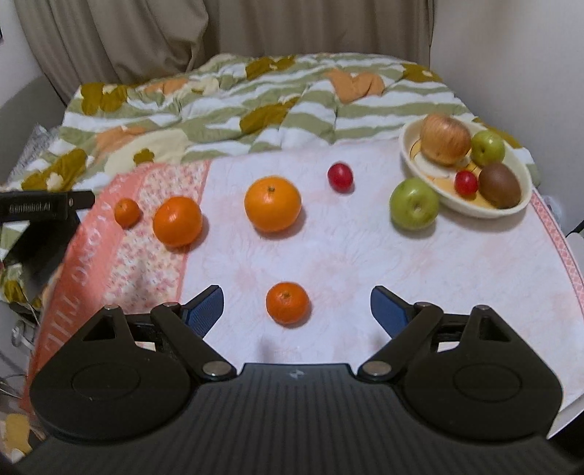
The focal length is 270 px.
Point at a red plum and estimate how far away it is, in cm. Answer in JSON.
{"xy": [340, 176], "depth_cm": 30.6}
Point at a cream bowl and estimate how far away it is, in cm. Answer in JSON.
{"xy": [511, 211], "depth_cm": 23.5}
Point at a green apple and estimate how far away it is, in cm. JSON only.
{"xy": [414, 203], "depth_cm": 24.9}
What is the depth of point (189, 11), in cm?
88.8
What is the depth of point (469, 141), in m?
0.29
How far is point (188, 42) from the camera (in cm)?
101.5
